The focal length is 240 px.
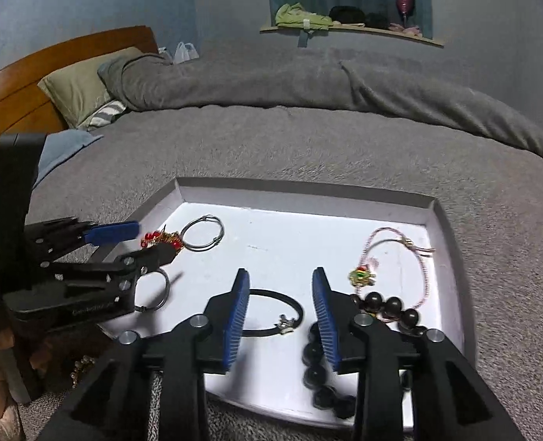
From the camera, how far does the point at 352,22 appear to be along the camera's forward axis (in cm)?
144.2

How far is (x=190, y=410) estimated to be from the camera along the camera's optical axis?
0.041m

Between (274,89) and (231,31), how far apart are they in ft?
6.018

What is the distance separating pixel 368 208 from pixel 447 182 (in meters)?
0.166

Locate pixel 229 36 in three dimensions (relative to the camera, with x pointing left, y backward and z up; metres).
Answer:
(0.414, -1.745, 1.727)

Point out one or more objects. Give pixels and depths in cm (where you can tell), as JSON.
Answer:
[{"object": "dark beads", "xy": [391, 308], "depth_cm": 13.9}, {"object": "black hair tie", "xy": [278, 313]}, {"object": "wooden headboard", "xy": [36, 76]}, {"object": "pink cord bracelet", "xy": [398, 261]}]

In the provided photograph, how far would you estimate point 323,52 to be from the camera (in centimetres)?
89.2

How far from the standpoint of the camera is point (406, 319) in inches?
5.13

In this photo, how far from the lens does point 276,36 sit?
5.462ft

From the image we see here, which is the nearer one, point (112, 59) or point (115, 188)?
point (115, 188)

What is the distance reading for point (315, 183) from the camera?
0.223m

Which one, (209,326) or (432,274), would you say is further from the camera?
(432,274)

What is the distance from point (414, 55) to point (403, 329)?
2248 mm

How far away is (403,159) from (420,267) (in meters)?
0.220

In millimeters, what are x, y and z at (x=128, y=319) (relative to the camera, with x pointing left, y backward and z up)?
(120, -164, -83)

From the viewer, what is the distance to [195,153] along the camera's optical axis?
40.8 centimetres

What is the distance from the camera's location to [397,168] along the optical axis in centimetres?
30.1

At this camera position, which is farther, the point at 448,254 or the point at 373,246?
the point at 373,246
